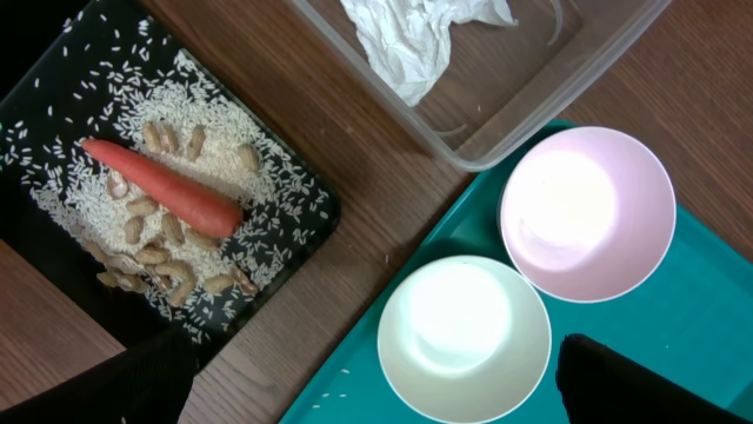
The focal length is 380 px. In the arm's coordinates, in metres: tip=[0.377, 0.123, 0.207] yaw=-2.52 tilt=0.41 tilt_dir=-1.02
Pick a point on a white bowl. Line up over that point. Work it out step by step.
White bowl: pixel (464, 339)
Spot straight below the gripper: (369, 242)
Error right in the image ≈ 0.075 m
Error up in the image ≈ -0.075 m
Image right, in the arm's axes = (cos(yaw), sin(yaw)) = (cos(-2.52), sin(-2.52)) = (-0.813, -0.582)
Image up, in the arm's axes = (-sin(yaw), cos(yaw)) = (0.582, -0.813)
Move = error right × image right + error up × image up = 0.075 × (-0.813, -0.582) + (-0.075) × (0.582, -0.813) = (-0.105, 0.017) m
Goal = tip + move = (0.377, 0.123) + (-0.105, 0.017) = (0.272, 0.140) m
Distance to move = √((-0.105)² + 0.017²) = 0.106 m
Lined up before moving (within 0.02 m)? 0.106 ≥ 0.02, so no
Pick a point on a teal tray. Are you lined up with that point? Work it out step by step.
Teal tray: pixel (678, 324)
Spot straight below the gripper: (369, 242)
Error right in the image ≈ 0.252 m
Error up in the image ≈ -0.066 m
Image right, in the arm's axes = (cos(yaw), sin(yaw)) = (cos(-2.52), sin(-2.52)) = (-0.813, -0.582)
Image up, in the arm's axes = (-sin(yaw), cos(yaw)) = (0.582, -0.813)
Move = error right × image right + error up × image up = 0.252 × (-0.813, -0.582) + (-0.066) × (0.582, -0.813) = (-0.243, -0.093) m
Goal = tip + move = (0.377, 0.123) + (-0.243, -0.093) = (0.134, 0.030) m
Distance to move = √((-0.243)² + (-0.093)²) = 0.260 m
Lined up (within 0.02 m)? 0.260 ≥ 0.02, so no
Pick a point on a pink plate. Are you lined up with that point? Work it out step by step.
Pink plate: pixel (590, 207)
Spot straight below the gripper: (369, 242)
Error right in the image ≈ 0.169 m
Error up in the image ≈ 0.029 m
Image right, in the arm's axes = (cos(yaw), sin(yaw)) = (cos(-2.52), sin(-2.52)) = (-0.813, -0.582)
Image up, in the arm's axes = (-sin(yaw), cos(yaw)) = (0.582, -0.813)
Move = error right × image right + error up × image up = 0.169 × (-0.813, -0.582) + 0.029 × (0.582, -0.813) = (-0.121, -0.122) m
Goal = tip + move = (0.377, 0.123) + (-0.121, -0.122) = (0.256, 0.001) m
Distance to move = √((-0.121)² + (-0.122)²) = 0.172 m
Lined up (within 0.02 m)? 0.172 ≥ 0.02, so no
